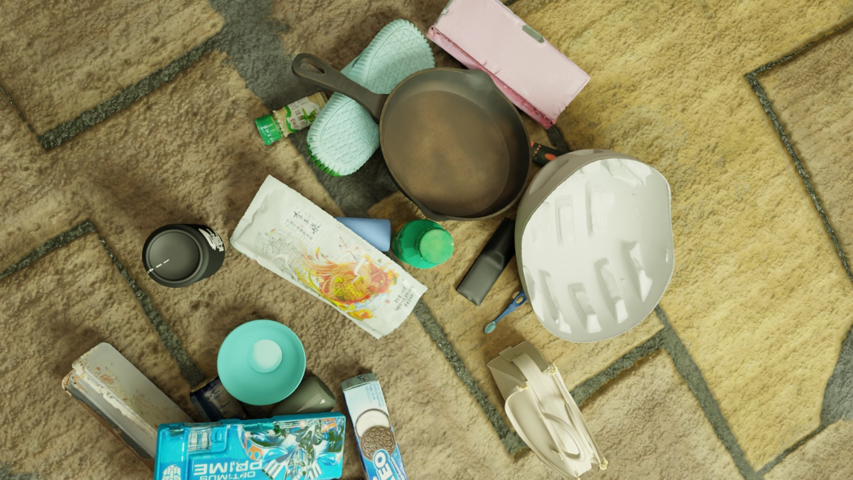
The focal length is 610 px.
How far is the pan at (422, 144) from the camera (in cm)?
84.5
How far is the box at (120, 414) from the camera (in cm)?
85.1
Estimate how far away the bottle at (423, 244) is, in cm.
83.5
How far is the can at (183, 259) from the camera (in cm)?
81.9
